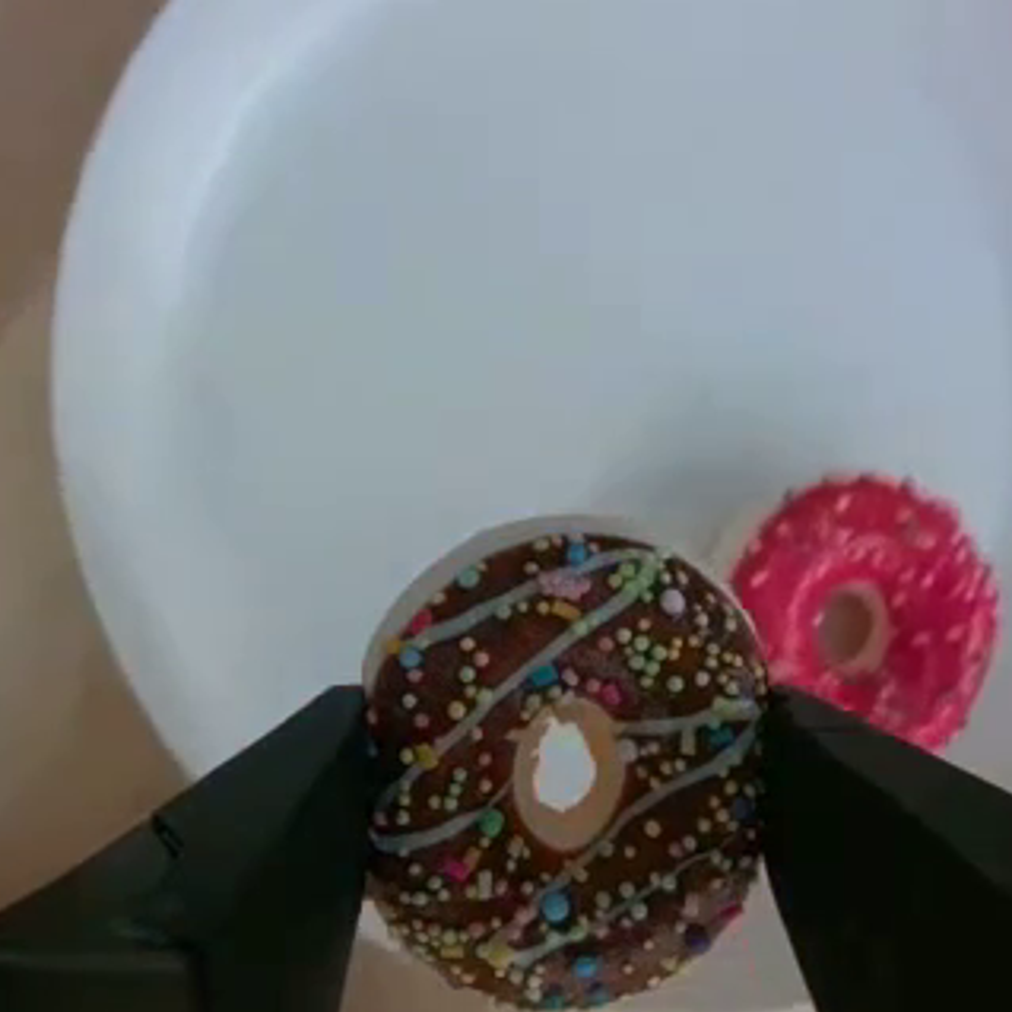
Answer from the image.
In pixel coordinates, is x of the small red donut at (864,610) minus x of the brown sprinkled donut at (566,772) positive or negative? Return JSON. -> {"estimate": "positive"}
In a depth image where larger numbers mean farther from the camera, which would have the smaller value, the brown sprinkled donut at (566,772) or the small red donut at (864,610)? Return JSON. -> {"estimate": "the brown sprinkled donut"}
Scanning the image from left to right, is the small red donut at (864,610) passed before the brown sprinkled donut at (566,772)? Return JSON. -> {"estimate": "no"}
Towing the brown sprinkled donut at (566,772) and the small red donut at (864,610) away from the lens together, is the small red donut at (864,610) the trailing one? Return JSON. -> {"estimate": "no"}
